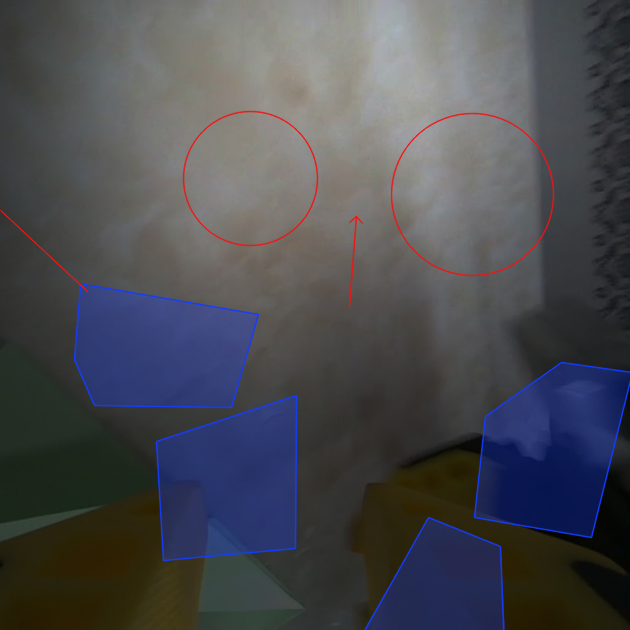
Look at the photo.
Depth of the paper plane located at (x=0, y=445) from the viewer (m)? 0.150 m
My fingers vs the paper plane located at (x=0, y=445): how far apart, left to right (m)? Left by 0.083 m
